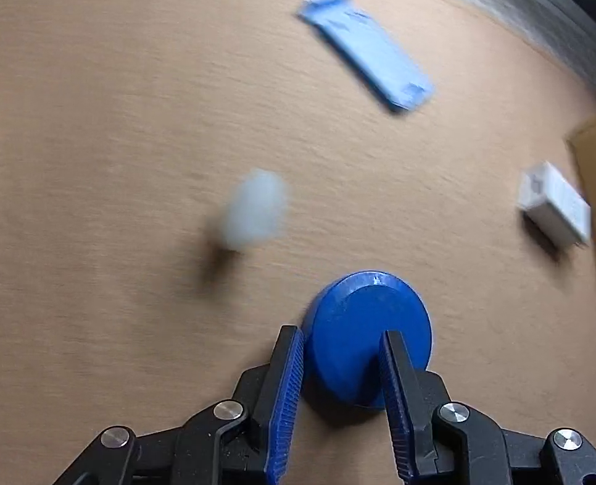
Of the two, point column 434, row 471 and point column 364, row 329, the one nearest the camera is point column 434, row 471.
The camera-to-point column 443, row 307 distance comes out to 155 millimeters.
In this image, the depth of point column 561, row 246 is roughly 197 millimeters.
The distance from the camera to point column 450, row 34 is 219 millimeters.
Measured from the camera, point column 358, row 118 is 164 millimeters away.
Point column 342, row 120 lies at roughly 161 millimeters from the camera.
